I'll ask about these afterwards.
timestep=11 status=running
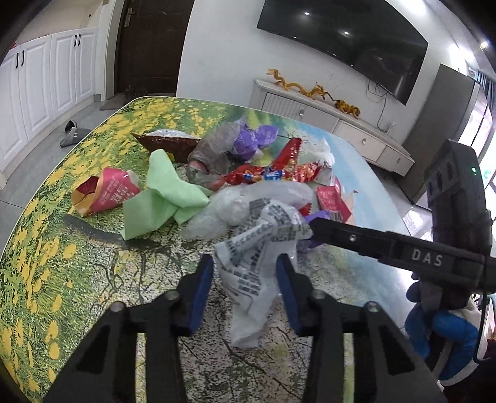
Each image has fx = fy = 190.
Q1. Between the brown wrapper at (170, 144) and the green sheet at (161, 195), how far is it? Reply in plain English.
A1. About 9.4 cm, straight-line.

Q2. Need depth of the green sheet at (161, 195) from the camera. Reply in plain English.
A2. Approximately 13.5 cm.

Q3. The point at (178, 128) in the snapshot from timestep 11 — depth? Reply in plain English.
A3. Maybe 27.8 cm.

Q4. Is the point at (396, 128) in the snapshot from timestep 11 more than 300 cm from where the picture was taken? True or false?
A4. false

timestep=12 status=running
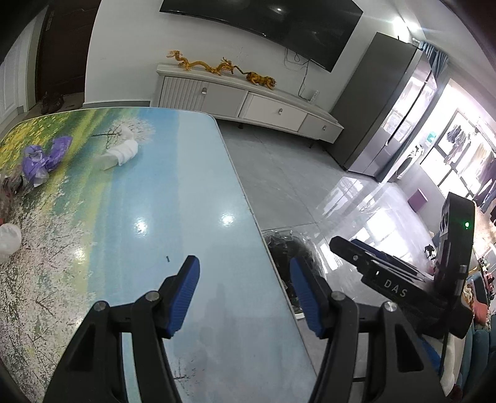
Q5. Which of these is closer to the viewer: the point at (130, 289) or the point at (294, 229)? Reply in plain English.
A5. The point at (130, 289), I think.

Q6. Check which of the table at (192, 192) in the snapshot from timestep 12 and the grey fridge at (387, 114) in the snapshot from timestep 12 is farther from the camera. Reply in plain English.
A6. The grey fridge is further away.

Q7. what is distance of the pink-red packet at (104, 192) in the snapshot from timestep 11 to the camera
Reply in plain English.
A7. 13.4 cm.

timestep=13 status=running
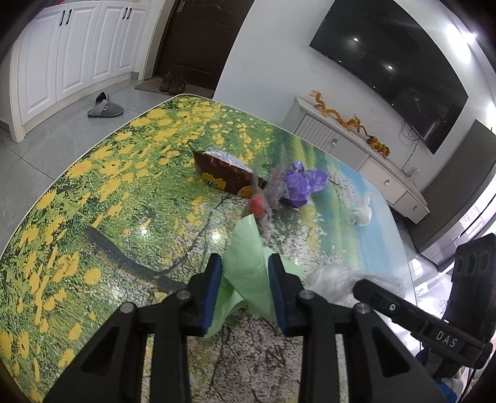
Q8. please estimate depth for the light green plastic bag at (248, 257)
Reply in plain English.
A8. Somewhere near 11.7 cm.

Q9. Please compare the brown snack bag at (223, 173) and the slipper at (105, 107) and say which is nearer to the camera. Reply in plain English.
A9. The brown snack bag is closer.

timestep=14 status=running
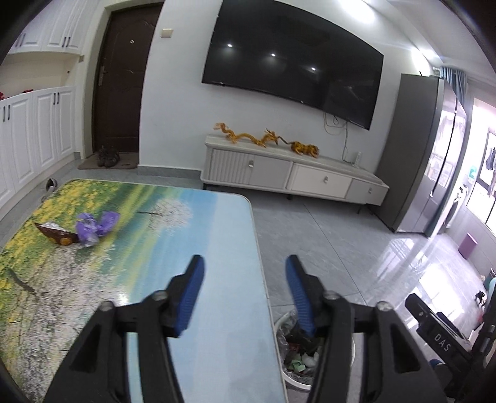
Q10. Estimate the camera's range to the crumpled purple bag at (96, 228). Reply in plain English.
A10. It's 26.4 cm away.

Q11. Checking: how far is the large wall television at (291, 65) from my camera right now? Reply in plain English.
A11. The large wall television at (291, 65) sits about 113.0 cm away.

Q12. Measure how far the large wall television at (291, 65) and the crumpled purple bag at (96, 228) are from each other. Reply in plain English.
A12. Looks like 156.4 cm.

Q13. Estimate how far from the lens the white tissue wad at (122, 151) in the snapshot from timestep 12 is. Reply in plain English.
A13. About 20.8 cm.

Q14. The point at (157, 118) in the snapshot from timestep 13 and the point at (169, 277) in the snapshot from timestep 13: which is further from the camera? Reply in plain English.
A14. The point at (157, 118) in the snapshot from timestep 13 is further.

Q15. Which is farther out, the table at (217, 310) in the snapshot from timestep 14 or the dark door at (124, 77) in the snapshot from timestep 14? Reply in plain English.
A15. I think the dark door.

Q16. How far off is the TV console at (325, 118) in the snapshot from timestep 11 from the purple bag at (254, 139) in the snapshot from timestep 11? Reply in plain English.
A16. Somewhere around 125.2 cm.

